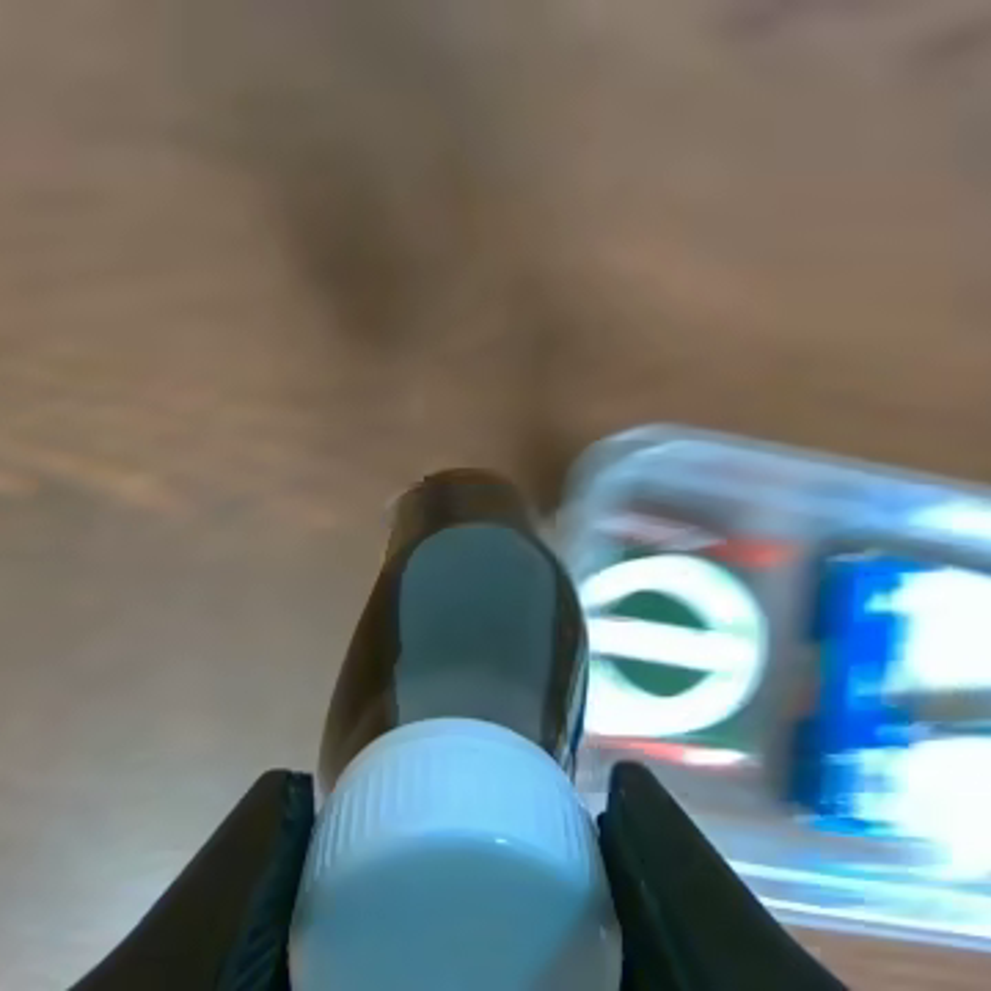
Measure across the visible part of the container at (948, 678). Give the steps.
Physical size ≈ 19.1 cm
Opposite edges: (904, 936), (971, 484)
Apparent size = sqrt((971 - 904)^2 + (936 - 484)^2) = 457 px
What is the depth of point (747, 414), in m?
0.379
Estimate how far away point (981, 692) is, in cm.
34.2
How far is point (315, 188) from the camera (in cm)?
36.5
